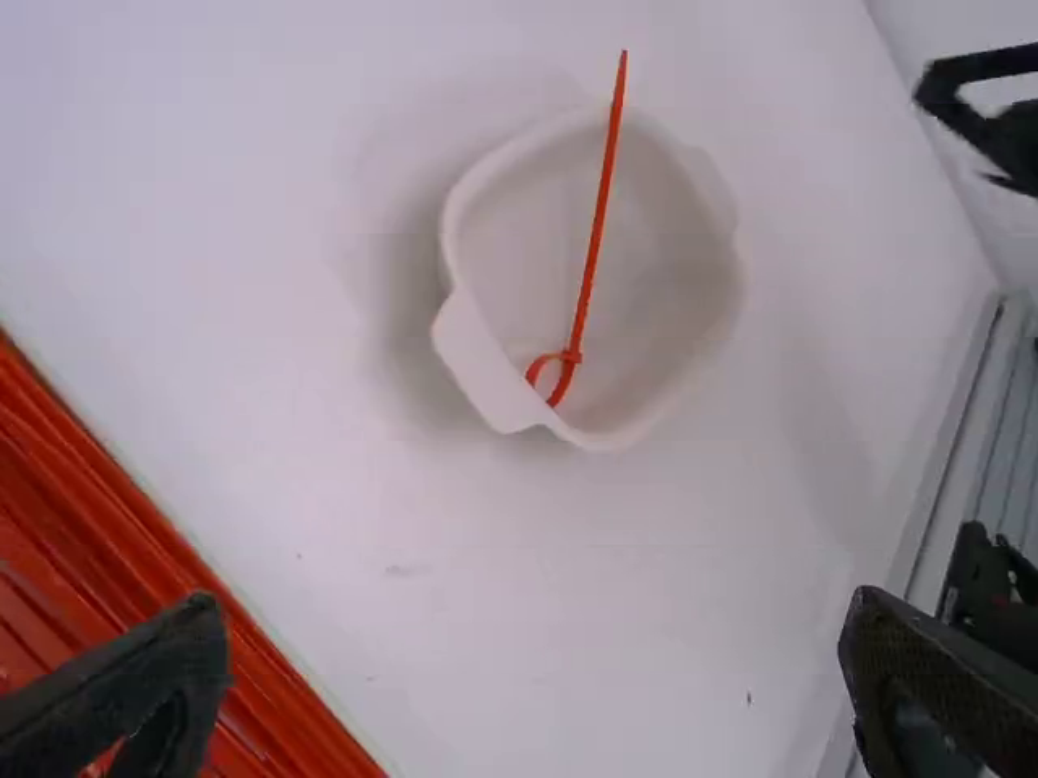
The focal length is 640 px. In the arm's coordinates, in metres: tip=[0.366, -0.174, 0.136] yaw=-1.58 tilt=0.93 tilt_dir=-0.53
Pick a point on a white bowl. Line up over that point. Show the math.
White bowl: at (516, 211)
Spot straight below the gripper: (280, 611)
Error right in the picture ≈ 0.096 m
Error up in the picture ≈ 0.198 m
Picture right, in the arm's axes = (cos(yaw), sin(yaw)) = (cos(-1.58), sin(-1.58)) = (-0.009, -1.000)
Picture up, in the arm's axes = (-sin(yaw), cos(yaw)) = (1.000, -0.009)
Move = error right × picture right + error up × picture up = 0.096 × (-0.009, -1.000) + 0.198 × (1.000, -0.009) = (0.197, -0.098) m
Target = tip + move = (0.366, -0.174) + (0.197, -0.098) = (0.563, -0.272) m
Distance to move = √(0.197² + (-0.098)²) = 0.220 m
Lined up before moving (within 0.02 m)? 0.220 ≥ 0.02, so no
